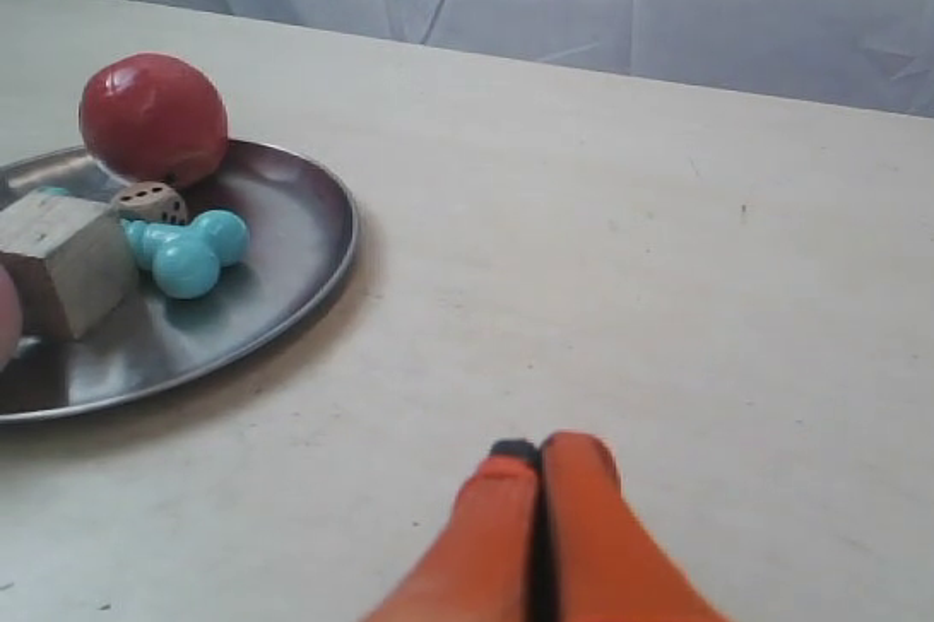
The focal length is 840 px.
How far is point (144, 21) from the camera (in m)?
0.788
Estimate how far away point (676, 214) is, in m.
0.514
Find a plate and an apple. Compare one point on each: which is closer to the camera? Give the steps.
Plate: at (158, 344), depth: about 41.0 cm
Apple: at (154, 118), depth: about 48.3 cm
Depths: 41.0 < 48.3
Closer to the camera: plate
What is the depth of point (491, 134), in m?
0.602
